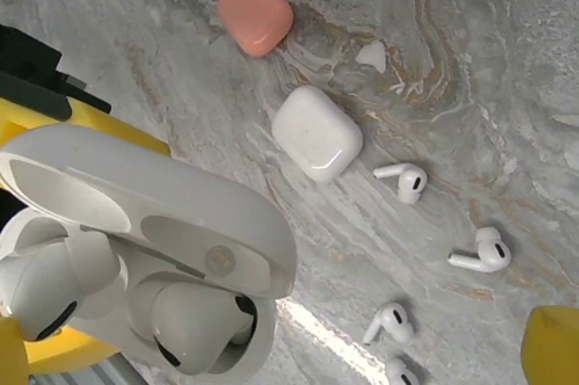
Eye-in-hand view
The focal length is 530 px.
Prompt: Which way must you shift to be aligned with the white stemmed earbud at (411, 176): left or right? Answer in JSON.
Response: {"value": "right"}

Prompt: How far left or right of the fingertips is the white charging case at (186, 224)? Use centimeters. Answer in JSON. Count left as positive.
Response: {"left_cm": 1.5}

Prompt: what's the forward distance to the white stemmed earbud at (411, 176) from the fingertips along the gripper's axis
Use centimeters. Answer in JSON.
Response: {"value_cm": 18.8}

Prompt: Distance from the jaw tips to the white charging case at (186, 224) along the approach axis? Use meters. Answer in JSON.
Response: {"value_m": 0.009}

